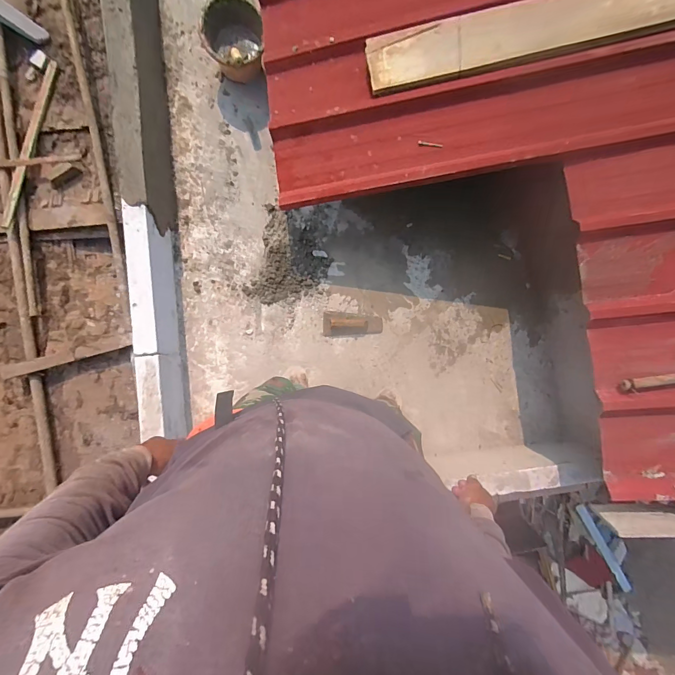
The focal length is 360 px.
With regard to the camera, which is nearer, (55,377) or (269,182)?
(269,182)

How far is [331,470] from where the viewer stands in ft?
0.885

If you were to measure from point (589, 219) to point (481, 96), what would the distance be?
1.579 feet

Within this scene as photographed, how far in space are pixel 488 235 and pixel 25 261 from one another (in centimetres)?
220.8

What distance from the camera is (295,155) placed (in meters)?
1.204

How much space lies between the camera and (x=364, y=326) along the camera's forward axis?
142.3cm

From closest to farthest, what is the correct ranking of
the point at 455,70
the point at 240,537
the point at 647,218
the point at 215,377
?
the point at 240,537, the point at 647,218, the point at 455,70, the point at 215,377

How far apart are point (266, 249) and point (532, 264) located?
109.0 cm

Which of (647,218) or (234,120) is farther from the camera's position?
(234,120)

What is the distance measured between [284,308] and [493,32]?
1091 mm

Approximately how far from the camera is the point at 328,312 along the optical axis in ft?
4.634

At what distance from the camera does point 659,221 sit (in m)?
0.938

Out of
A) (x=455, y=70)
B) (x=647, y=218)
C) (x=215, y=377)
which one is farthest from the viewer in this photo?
(x=215, y=377)

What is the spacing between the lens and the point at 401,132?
1139 millimetres

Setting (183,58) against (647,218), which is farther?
(183,58)

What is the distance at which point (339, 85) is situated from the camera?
1162 millimetres

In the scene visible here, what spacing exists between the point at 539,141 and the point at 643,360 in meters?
0.681

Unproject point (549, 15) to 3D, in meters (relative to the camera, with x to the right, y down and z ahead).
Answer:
(0.599, -0.909, 1.006)

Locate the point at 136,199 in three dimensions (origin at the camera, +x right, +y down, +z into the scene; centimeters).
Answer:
(-65.7, -45.1, 116.7)

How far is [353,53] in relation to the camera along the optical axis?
1.147 m

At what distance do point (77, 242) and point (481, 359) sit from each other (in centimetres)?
209.7

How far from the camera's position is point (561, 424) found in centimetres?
150.1

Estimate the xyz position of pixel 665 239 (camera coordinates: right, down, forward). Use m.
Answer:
(0.876, -0.261, 0.952)
